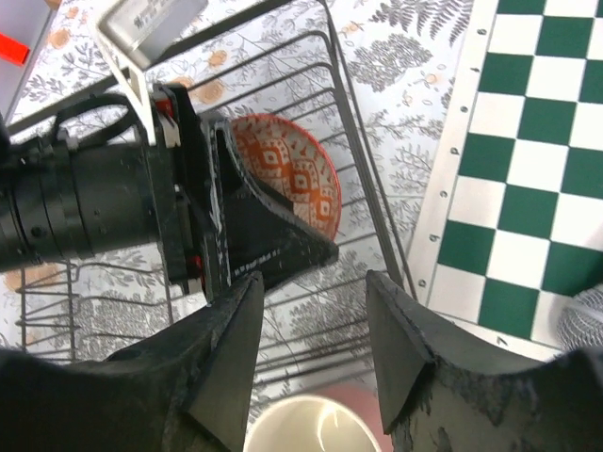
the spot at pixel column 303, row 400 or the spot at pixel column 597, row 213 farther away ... spot at pixel column 597, row 213
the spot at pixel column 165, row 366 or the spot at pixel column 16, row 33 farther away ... spot at pixel column 16, row 33
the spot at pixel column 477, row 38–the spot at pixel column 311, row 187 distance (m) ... 0.196
